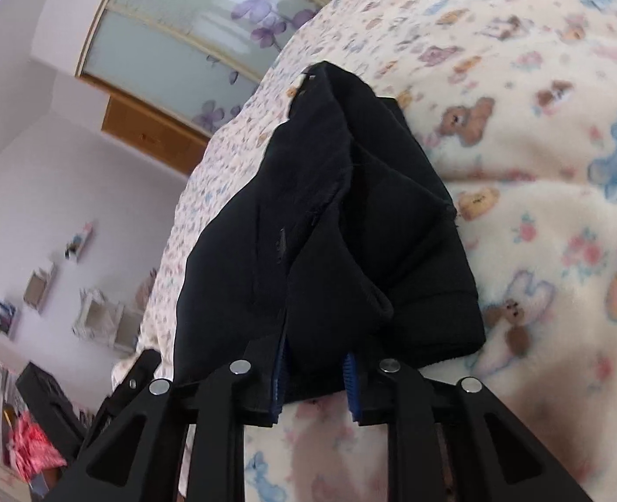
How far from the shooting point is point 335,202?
0.342 ft

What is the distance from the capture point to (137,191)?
262.9 cm

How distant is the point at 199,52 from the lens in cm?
160.8

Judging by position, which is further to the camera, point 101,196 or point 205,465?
point 101,196

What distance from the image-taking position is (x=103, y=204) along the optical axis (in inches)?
88.32

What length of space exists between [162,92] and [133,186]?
1245 mm

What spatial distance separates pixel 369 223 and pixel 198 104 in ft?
8.229

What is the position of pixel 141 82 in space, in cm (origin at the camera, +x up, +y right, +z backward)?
(149.3, -151.9, -172.6)

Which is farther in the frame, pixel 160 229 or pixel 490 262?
pixel 160 229

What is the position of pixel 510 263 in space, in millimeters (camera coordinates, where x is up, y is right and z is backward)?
(-5, 72, -77)

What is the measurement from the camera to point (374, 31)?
28.8 centimetres

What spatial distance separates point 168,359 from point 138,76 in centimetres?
247.8

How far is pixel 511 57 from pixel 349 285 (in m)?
0.170

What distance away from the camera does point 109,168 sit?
8.036ft

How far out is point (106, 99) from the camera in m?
2.102

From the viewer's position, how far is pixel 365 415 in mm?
63

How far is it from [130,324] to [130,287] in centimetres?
45.1

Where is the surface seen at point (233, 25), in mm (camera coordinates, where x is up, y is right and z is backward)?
(1711, -593, -1459)

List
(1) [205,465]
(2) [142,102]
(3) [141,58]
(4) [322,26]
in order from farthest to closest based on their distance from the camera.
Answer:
(2) [142,102]
(3) [141,58]
(4) [322,26]
(1) [205,465]

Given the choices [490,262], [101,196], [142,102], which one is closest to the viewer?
[490,262]

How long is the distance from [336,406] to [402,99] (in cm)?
20.4

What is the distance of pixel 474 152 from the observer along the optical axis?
0.109 meters

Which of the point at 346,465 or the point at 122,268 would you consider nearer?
the point at 346,465
